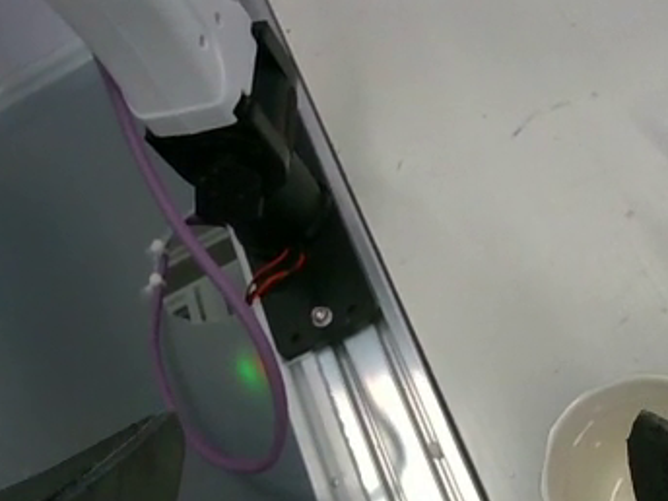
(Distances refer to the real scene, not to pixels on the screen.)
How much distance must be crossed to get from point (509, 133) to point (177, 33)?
0.798 feet

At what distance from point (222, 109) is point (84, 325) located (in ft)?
0.841

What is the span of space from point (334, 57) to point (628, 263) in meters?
0.282

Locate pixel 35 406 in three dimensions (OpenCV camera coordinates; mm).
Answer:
(-209, 111, 549)

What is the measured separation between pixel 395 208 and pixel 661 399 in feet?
0.826

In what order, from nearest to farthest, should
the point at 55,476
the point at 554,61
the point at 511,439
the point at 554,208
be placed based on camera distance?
the point at 55,476
the point at 511,439
the point at 554,208
the point at 554,61

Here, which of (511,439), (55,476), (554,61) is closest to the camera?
(55,476)

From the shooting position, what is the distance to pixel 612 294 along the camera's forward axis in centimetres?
42.9

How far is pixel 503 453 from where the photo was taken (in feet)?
1.352

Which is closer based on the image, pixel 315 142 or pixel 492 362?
pixel 492 362

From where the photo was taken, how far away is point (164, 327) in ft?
1.759

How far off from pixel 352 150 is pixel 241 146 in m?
0.162

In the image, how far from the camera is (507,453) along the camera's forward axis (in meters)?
0.411

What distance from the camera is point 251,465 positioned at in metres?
0.461

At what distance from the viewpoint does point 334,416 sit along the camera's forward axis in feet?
1.505

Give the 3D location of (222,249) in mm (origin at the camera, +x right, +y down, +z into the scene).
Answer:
(-77, 0, 545)

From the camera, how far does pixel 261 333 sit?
1.601ft

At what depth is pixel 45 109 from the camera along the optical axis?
69.1cm

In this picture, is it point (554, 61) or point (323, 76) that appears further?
point (323, 76)

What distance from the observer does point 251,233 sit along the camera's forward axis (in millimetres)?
497

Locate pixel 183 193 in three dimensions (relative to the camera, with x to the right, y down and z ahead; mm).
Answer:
(-111, -42, 591)

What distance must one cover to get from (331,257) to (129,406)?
16.9 centimetres

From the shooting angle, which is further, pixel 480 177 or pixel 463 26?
pixel 463 26
